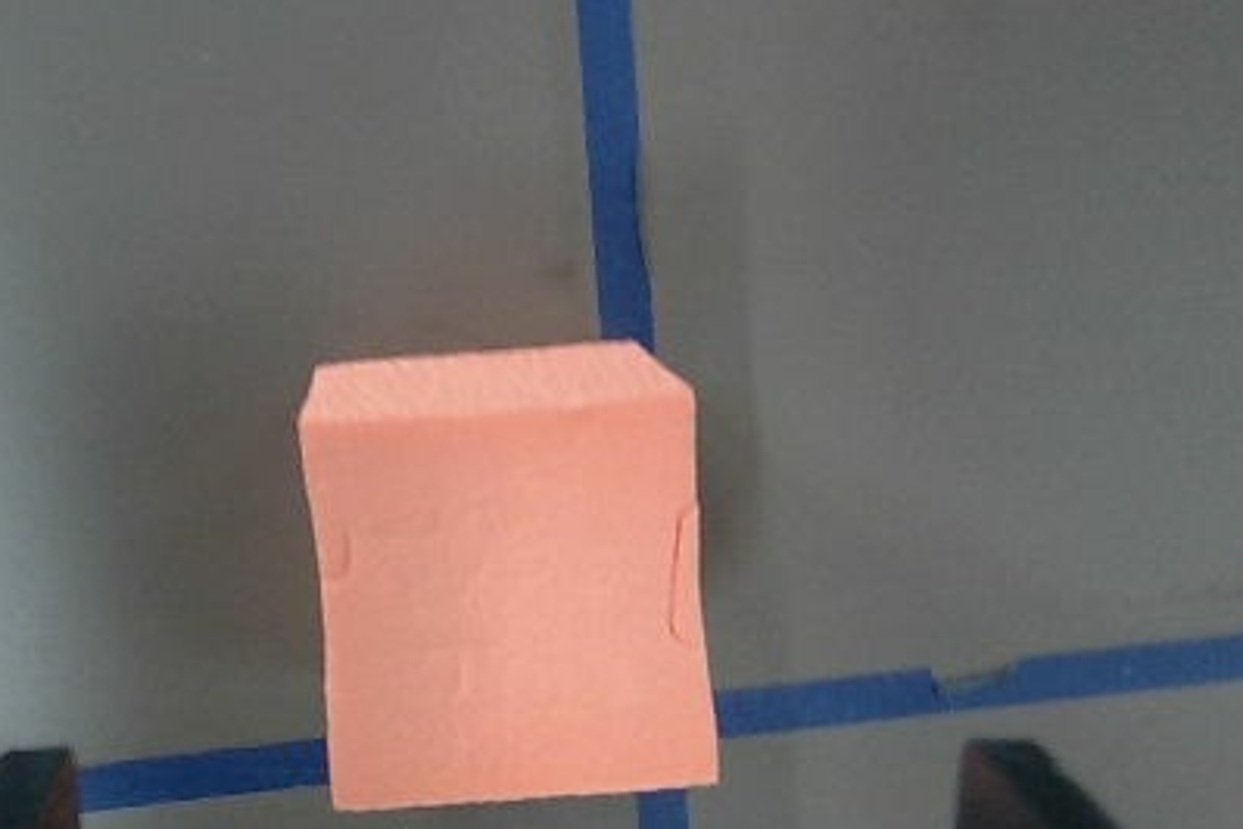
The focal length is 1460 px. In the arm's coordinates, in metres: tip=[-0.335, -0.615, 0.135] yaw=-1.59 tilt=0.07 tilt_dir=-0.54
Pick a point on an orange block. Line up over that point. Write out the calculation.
Orange block: pixel (496, 493)
Spot straight below the gripper: (476, 616)
Gap right in the picture ≈ 0.004 m
Gap up in the picture ≈ 0.019 m
Picture right, in the arm's axes = (cos(yaw), sin(yaw)) = (cos(-1.59), sin(-1.59)) = (-0.019, -1.000)
Picture up, in the arm's axes = (-sin(yaw), cos(yaw)) = (1.000, -0.019)
Move = gap right · picture right + gap up · picture up = 0.004 · (-0.019, -1.000) + 0.019 · (1.000, -0.019) = (0.019, -0.004) m
New position = tip + move = (-0.335, -0.615) + (0.019, -0.004) = (-0.316, -0.619) m
Distance to move = √(0.019² + (-0.004)²) = 0.019 m
Lined up already (within 0.02 m)? 0.019 < 0.02, so yes
